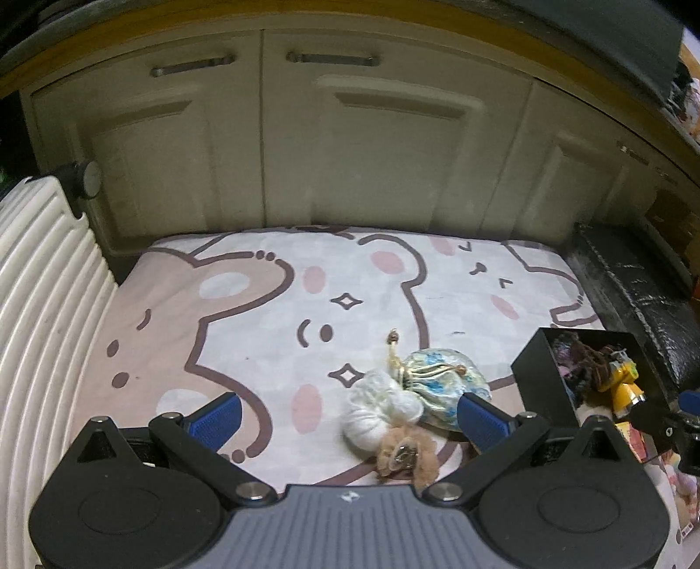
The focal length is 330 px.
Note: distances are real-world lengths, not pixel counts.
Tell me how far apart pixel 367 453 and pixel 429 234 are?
0.355 meters

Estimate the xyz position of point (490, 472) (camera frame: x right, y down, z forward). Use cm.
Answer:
(3.3, 3.6, 6.5)

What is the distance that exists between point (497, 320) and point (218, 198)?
419mm

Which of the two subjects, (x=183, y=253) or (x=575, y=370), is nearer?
(x=575, y=370)

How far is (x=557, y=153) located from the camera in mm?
389

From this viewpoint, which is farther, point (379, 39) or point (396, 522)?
point (379, 39)

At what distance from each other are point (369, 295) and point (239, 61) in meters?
0.329

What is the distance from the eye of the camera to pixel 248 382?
304mm

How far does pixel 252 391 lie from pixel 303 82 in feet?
1.145

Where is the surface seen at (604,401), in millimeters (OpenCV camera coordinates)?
(337, 110, 321)

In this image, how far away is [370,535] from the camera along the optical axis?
47mm

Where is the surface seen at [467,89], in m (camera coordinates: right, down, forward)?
(0.151, -0.291, 0.320)

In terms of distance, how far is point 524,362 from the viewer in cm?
32.0

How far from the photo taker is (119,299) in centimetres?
36.2

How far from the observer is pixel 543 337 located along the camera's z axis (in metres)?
0.291

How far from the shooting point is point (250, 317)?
1.170 feet

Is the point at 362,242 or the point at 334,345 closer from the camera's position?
the point at 334,345

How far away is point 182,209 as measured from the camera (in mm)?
419

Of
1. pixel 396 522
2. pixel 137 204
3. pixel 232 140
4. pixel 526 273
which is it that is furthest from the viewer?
pixel 526 273

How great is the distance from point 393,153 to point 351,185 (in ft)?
0.245

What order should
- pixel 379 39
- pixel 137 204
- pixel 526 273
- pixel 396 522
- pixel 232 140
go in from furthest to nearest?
pixel 526 273
pixel 137 204
pixel 232 140
pixel 379 39
pixel 396 522

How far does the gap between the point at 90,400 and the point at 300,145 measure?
1.307ft

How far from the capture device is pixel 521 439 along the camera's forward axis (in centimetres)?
7.7
